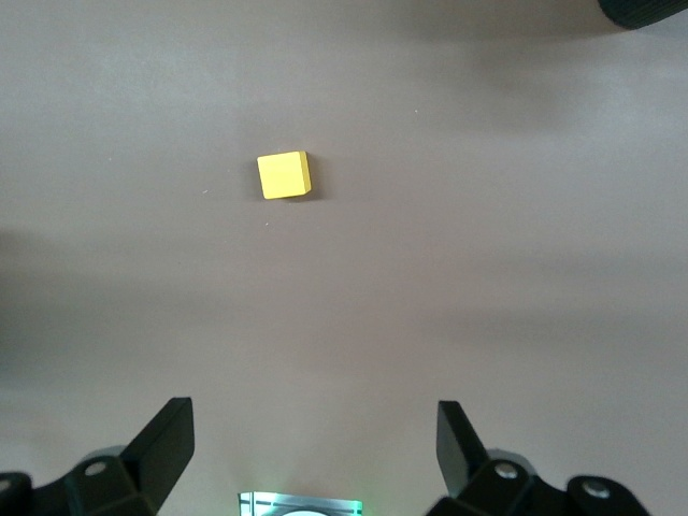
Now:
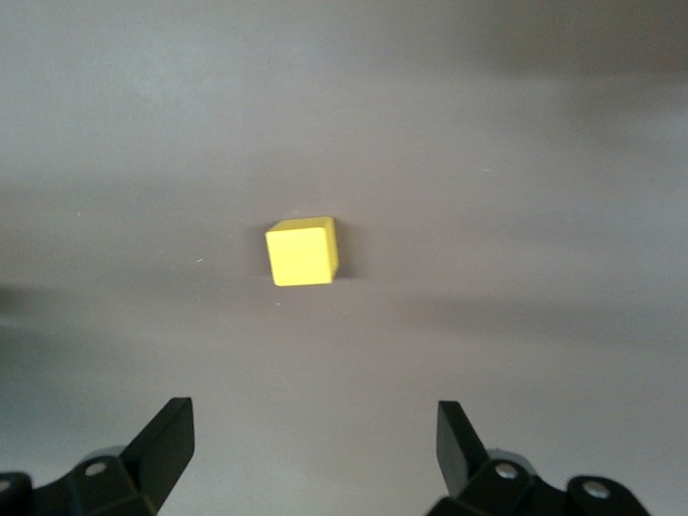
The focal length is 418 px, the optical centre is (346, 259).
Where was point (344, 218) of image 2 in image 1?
[315, 152]
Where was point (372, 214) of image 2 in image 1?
[336, 148]
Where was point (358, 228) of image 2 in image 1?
[326, 159]
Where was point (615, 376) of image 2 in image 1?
[526, 268]
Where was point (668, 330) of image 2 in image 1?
[559, 228]
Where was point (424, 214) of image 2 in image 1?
[374, 146]
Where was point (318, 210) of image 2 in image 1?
[295, 146]
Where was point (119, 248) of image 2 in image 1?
[141, 186]
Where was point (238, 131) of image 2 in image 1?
[233, 89]
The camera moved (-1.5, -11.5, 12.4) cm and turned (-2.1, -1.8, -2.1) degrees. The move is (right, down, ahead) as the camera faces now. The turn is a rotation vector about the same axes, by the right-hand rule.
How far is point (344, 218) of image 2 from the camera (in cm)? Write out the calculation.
Same point in image 1: (315, 152)
Lens distortion: small
With the camera's turn undone = (315, 152) rotated by (2.1, 1.8, 2.1) degrees = (332, 135)
Parallax in y = 135 - 218 = -83 px
Pixels from centre = 135 - 259 = -124 px
Depth = (focal length * move down - pixels from centre * move ahead) / parallax = (418 * (-11.5) - (-124) * 12.4) / (-83) = (-4807 - (-1537.6)) / (-83) = -3269.4 / (-83) = 39.4 cm
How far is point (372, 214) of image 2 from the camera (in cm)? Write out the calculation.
Same point in image 1: (336, 148)
Lens distortion: small
With the camera's turn undone = (336, 148) rotated by (2.1, 1.8, 2.1) degrees = (353, 131)
Parallax in y = 131 - 214 = -83 px
Pixels from centre = 131 - 259 = -128 px
Depth = (focal length * move down - pixels from centre * move ahead) / parallax = (418 * (-11.5) - (-128) * 12.4) / (-83) = (-4807 - (-1587.2)) / (-83) = -3219.8 / (-83) = 38.8 cm
